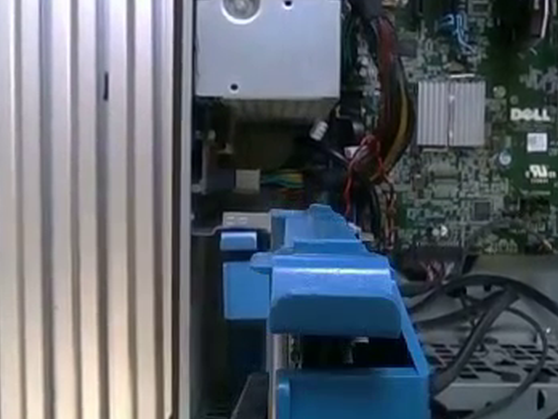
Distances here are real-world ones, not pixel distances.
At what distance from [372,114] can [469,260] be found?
0.12m

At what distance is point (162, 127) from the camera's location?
440 mm

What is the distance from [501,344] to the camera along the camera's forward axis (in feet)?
1.37

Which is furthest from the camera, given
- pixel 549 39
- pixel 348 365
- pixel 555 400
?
pixel 549 39

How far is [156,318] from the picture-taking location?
1.455 feet

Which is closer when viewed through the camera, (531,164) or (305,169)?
(305,169)

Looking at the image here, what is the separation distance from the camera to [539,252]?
425mm

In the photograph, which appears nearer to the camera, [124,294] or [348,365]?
[348,365]

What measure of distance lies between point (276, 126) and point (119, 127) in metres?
0.11

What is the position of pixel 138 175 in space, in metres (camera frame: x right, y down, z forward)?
(-0.098, -0.023, 0.441)

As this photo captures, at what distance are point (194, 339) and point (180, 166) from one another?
0.09m

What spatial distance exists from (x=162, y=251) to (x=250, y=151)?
0.10 meters

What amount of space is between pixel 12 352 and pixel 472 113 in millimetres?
353

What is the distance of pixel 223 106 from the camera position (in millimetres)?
305

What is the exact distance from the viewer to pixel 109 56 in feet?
1.43

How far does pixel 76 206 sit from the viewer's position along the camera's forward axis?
440mm

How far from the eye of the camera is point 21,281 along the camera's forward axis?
1.448 ft

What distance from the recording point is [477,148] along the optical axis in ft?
1.38

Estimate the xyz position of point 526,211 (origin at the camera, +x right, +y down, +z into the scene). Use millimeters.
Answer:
(165, 1, 425)

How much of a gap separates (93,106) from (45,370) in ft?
0.61

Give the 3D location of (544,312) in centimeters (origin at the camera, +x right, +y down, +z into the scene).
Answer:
(18.1, 7.0, 43.7)

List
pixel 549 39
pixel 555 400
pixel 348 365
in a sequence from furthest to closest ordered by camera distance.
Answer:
pixel 549 39 > pixel 555 400 > pixel 348 365
